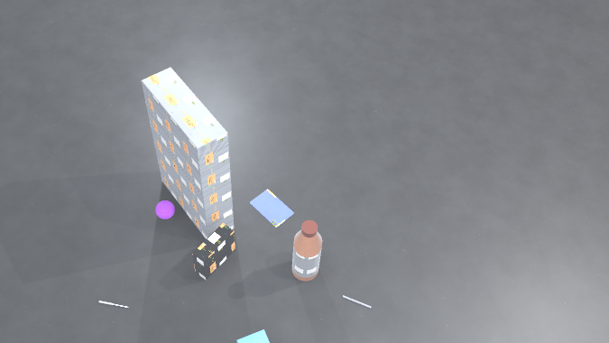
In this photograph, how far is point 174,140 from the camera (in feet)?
3.937

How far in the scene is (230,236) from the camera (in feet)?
4.251

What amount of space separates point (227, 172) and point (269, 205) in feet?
0.742

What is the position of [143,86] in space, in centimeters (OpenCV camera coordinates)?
(-29.3, -15.5, 119.6)

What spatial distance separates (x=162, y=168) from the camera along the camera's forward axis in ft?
4.535

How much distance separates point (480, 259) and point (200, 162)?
0.625 metres

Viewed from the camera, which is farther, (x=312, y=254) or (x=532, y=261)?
(x=532, y=261)

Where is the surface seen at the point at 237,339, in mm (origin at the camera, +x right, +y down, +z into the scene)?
(-123, 310, 1212)

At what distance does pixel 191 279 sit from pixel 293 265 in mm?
205

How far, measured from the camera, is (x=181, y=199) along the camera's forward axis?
4.505 ft

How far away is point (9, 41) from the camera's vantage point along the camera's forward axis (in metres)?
1.681

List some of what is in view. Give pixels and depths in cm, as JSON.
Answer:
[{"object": "bottle", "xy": [307, 252], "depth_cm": 122.9}, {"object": "card", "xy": [272, 208], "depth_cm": 141.9}, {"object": "ball", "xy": [165, 209], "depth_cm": 136.1}]

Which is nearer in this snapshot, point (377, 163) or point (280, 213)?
point (280, 213)

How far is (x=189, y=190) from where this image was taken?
4.202 ft

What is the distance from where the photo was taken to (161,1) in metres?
1.805

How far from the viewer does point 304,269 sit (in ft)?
4.205

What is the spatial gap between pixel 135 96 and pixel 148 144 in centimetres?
15.8
